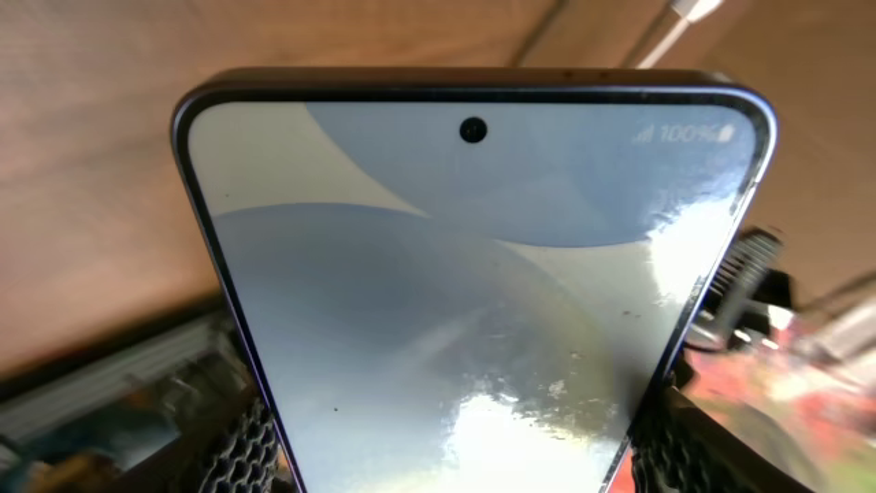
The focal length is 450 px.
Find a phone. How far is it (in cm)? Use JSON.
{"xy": [470, 221], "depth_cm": 6.5}
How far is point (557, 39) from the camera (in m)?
0.363
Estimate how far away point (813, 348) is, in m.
0.780
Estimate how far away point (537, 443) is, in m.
0.097
